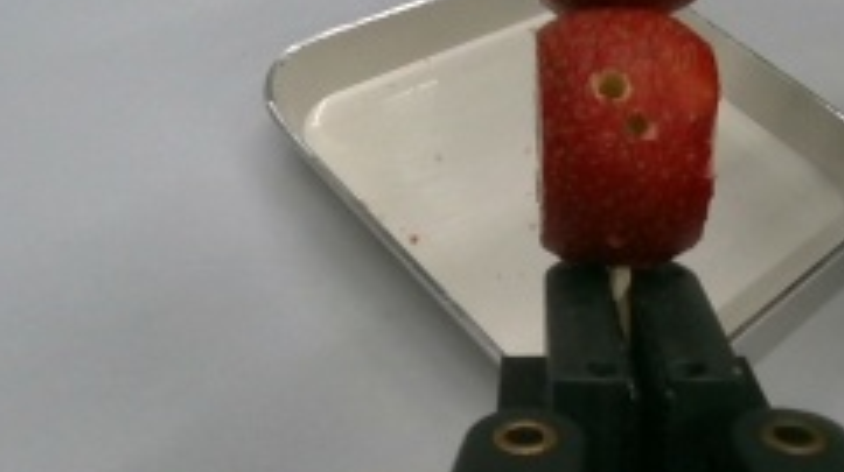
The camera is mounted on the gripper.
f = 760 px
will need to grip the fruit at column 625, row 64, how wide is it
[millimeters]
19
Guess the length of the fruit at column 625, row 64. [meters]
0.030
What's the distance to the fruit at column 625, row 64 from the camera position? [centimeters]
8.3
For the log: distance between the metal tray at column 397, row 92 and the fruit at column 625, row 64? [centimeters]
17.3
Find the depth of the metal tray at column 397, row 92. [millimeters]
244
